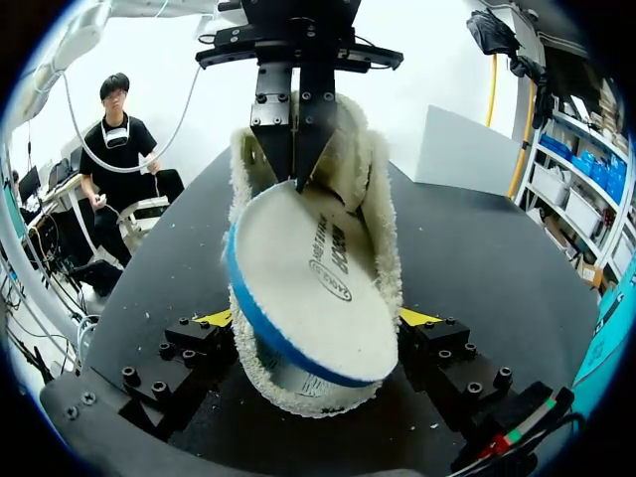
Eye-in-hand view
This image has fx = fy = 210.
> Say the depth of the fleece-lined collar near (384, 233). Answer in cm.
approximately 9.7 centimetres
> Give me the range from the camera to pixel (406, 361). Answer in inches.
approximately 3.1 inches
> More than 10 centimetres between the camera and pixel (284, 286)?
no
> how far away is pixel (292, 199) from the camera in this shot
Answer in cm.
approximately 9.7 centimetres
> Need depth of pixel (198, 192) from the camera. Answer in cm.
approximately 27.3 centimetres
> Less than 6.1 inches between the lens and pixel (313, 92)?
yes
